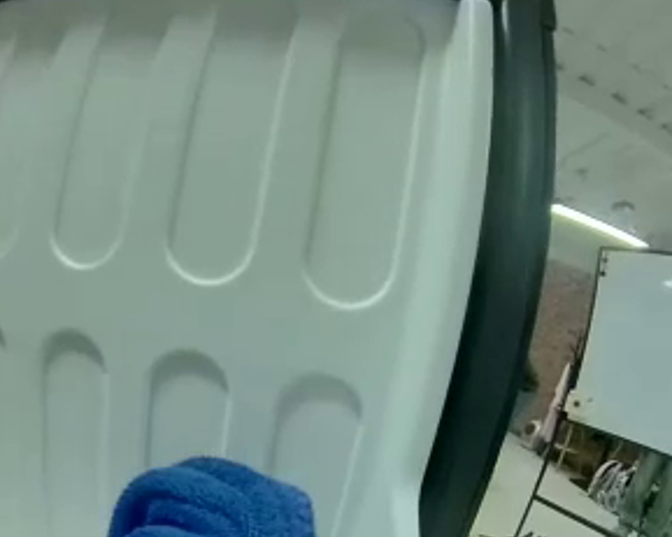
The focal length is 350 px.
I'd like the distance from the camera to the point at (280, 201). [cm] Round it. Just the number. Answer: 15
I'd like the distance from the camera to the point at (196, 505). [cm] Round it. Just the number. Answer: 8
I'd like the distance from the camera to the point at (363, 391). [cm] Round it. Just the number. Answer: 15
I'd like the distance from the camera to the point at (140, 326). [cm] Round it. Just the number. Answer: 14
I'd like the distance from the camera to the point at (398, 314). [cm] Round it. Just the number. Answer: 15
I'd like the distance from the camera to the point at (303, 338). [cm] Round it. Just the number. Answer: 15
